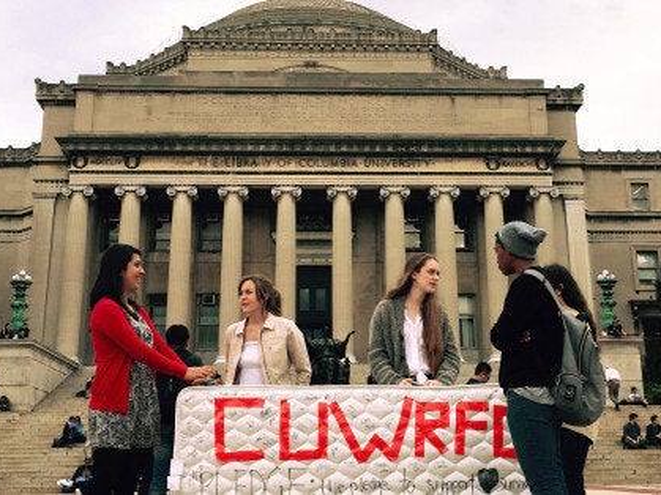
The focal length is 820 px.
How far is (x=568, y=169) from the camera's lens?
136ft

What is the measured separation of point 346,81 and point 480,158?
7.83 metres

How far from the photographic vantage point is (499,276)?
3840cm

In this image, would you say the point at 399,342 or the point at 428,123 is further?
the point at 428,123

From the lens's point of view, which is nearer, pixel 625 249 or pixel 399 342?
pixel 399 342

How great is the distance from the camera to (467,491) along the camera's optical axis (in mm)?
6496

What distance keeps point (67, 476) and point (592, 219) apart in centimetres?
3295

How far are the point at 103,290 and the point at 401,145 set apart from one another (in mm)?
33445

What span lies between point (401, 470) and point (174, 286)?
31627 millimetres

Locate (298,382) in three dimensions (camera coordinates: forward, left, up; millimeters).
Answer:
(8213, 319, -1359)

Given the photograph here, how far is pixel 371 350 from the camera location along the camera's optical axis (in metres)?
7.73

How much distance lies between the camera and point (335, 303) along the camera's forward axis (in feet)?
123

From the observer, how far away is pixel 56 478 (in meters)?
20.6

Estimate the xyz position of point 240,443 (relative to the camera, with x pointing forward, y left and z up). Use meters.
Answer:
(6.59, 0.73, -1.59)

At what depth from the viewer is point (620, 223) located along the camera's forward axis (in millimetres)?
45098

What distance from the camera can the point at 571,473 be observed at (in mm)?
5843

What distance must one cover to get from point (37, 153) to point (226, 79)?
36.5 feet

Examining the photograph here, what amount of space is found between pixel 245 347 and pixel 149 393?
1846mm

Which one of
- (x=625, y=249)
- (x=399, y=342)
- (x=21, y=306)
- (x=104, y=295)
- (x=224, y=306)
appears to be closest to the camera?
(x=104, y=295)

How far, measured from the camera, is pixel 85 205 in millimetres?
38388

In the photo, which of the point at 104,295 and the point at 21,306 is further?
the point at 21,306

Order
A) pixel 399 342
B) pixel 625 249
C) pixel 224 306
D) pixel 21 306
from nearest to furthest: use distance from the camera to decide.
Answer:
pixel 399 342 < pixel 21 306 < pixel 224 306 < pixel 625 249

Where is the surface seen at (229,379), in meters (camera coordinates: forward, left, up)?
(7.96, 0.99, -1.29)
